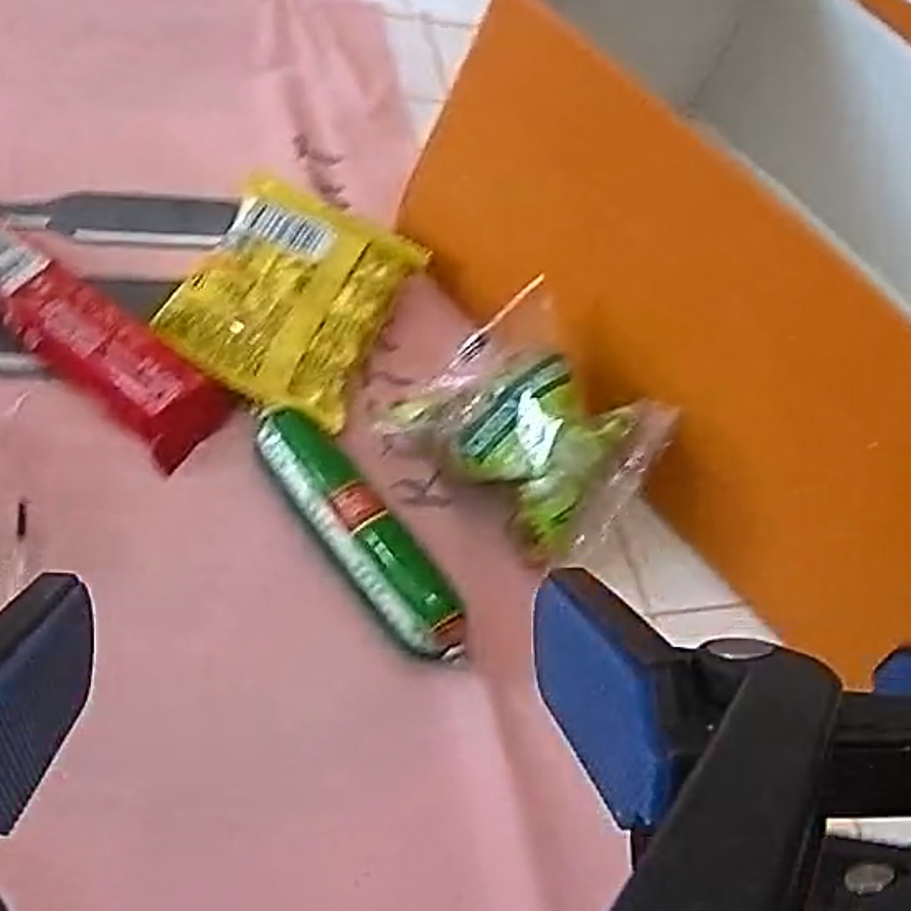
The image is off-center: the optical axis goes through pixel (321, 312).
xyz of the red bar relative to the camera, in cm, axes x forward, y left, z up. (36.0, 6.4, -1.0)
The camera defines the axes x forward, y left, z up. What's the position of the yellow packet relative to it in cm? (39.5, 0.8, 0.2)
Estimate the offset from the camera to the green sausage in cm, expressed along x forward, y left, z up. (33.3, -1.3, -6.4)
